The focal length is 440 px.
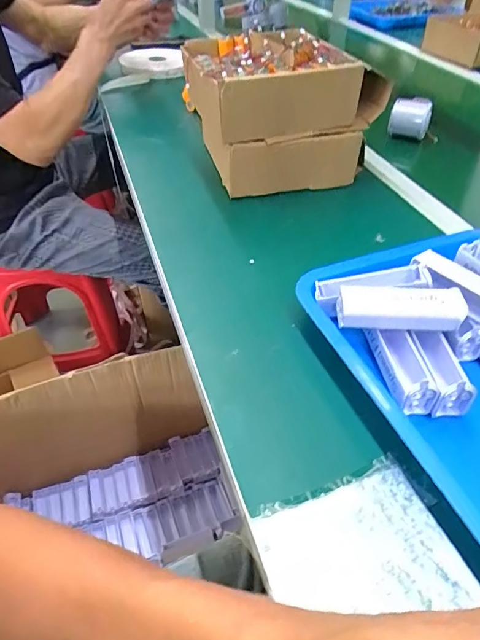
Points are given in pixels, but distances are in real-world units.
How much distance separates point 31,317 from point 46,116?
101.7cm

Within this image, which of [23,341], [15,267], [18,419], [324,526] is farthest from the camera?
[23,341]

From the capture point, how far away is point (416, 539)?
0.287 meters

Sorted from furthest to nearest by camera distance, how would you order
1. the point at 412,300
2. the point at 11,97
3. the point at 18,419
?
1. the point at 11,97
2. the point at 18,419
3. the point at 412,300

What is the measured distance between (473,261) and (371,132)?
17.43 inches

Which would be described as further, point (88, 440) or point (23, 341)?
point (23, 341)

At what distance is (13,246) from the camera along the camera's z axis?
3.127ft

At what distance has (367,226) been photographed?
2.289ft

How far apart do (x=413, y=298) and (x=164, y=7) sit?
1.037 metres

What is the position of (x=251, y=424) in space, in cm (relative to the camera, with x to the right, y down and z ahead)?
(2.3, 20.4, 86.1)

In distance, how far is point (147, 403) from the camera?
88.8 cm

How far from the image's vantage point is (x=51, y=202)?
95.7 cm

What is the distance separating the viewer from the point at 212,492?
966 mm

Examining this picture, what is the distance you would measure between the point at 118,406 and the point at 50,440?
14.3 centimetres

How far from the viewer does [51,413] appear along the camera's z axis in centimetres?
81.7

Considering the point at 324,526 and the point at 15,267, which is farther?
the point at 15,267

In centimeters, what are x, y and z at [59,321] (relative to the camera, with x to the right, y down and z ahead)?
(-66.9, 0.6, 162.4)

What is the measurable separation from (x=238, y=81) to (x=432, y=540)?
1.603 ft

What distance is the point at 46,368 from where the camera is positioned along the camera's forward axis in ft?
3.793

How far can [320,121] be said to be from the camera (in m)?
0.578

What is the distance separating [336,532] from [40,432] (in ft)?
2.303

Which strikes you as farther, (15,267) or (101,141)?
(101,141)

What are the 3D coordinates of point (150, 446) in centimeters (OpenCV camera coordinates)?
(-20.1, 28.2, 97.9)
